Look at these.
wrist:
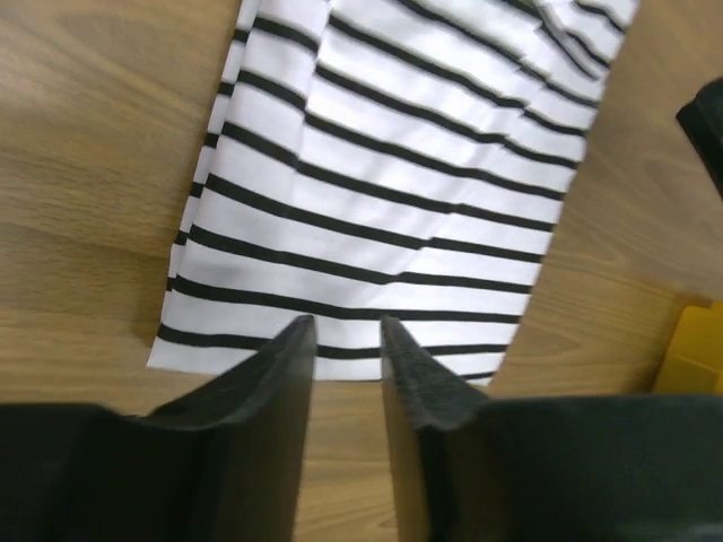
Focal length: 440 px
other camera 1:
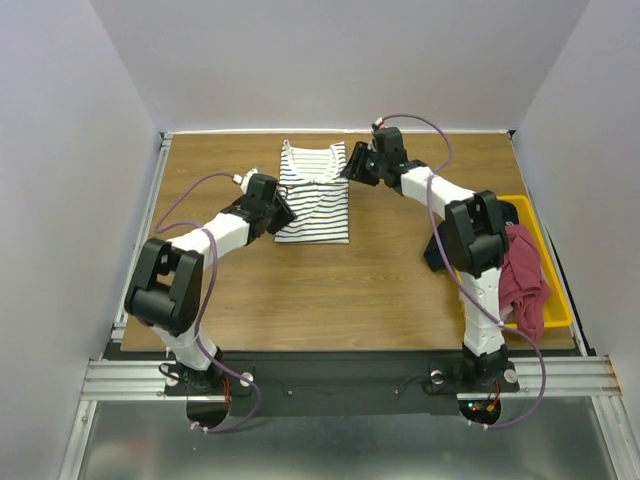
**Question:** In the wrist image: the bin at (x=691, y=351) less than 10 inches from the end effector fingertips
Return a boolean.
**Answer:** False

